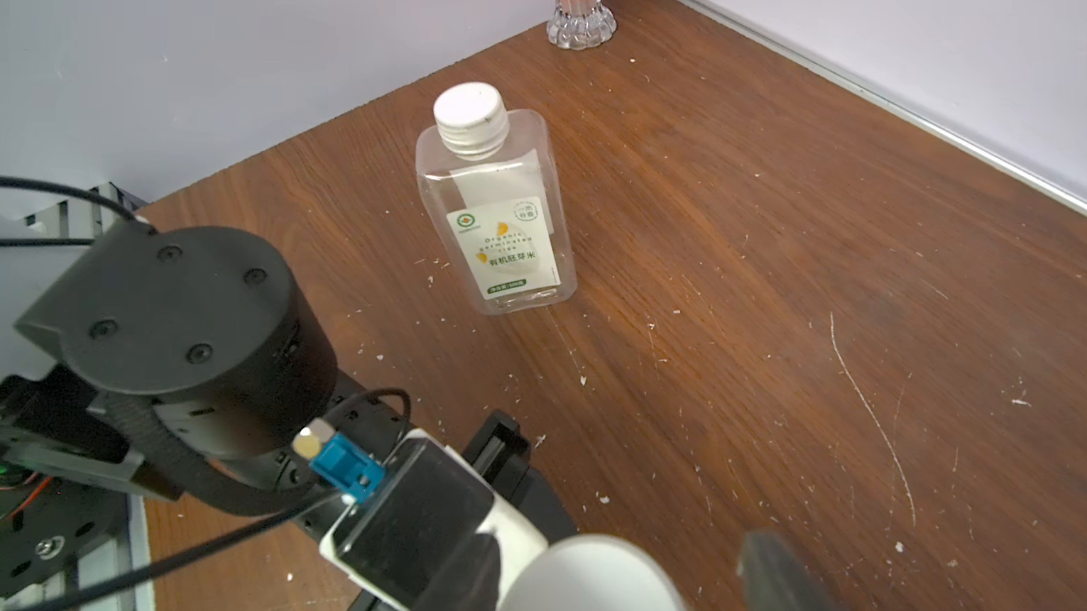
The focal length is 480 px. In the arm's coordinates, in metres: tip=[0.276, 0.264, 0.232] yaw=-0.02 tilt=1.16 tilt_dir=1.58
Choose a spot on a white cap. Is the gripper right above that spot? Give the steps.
White cap: pixel (471, 113)
Spot straight below the gripper: (605, 563)
Offset right in the image ~ -0.078 m
Offset up in the image ~ 0.218 m
Image right, in the arm's axes = (cos(yaw), sin(yaw)) = (cos(-0.02), sin(-0.02)) = (1.000, -0.020)
Image up, in the arm's axes = (-sin(yaw), cos(yaw)) = (0.020, 1.000)
Move = offset right * image right + offset up * image up = -0.078 * (1.000, -0.020) + 0.218 * (0.020, 1.000) = (-0.074, 0.220) m
New position = tip + move = (0.276, 0.264) + (-0.074, 0.220) = (0.202, 0.484) m
Distance to move = sqrt((-0.074)**2 + 0.220**2) = 0.232 m
Lined up (within 0.02 m)? 0.232 >= 0.02, so no
